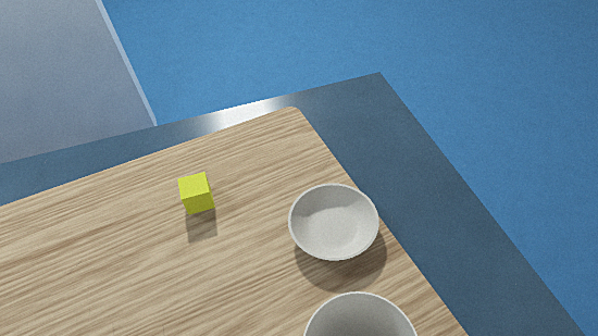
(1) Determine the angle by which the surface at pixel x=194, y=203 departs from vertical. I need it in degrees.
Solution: 0
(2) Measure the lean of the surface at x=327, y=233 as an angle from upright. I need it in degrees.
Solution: 90
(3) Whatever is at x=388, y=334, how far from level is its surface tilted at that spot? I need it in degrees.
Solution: 86
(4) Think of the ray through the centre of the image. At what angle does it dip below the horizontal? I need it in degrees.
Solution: 50
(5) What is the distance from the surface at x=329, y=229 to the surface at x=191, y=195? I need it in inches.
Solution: 6.3
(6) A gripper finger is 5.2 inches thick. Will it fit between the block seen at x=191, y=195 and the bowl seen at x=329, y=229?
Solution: nope
